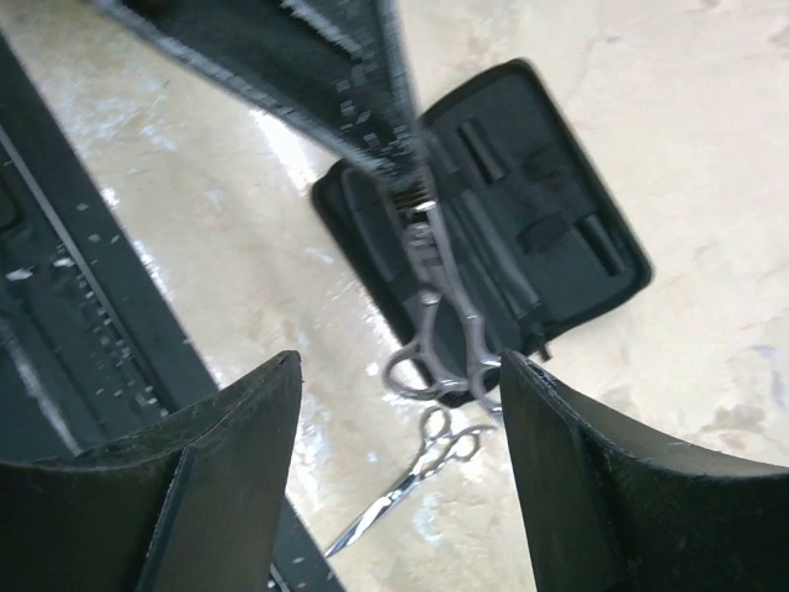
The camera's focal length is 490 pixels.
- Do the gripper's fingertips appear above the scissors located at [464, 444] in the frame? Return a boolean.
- true
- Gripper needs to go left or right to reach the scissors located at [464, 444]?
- right
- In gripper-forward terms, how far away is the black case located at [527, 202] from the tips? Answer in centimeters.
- 24.0 cm
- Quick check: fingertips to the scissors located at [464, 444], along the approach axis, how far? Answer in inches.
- 3.4 in
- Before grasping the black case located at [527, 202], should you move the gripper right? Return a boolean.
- true
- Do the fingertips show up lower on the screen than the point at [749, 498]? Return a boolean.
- false
